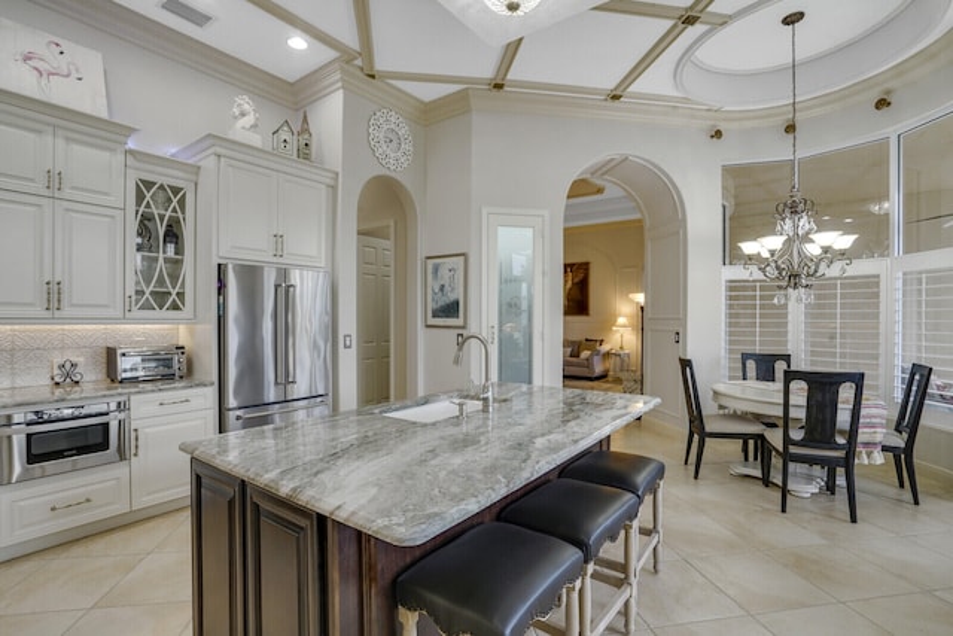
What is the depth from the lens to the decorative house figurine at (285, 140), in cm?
374.0
